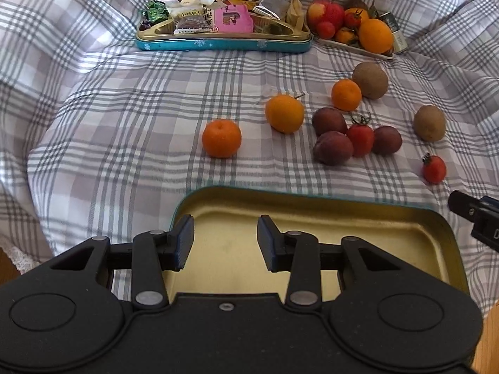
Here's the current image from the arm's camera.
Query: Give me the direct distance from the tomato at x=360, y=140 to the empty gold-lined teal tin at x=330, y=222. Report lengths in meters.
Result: roughly 0.097 m
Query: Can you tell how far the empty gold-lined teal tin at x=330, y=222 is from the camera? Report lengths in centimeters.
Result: It's roughly 24.4 cm from the lens.
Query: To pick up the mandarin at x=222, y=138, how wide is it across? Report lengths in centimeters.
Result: About 3.9 cm, judging by the image.
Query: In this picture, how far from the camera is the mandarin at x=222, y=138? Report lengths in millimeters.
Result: It's 252 mm away.
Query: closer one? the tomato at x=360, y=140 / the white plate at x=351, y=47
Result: I'd say the tomato.
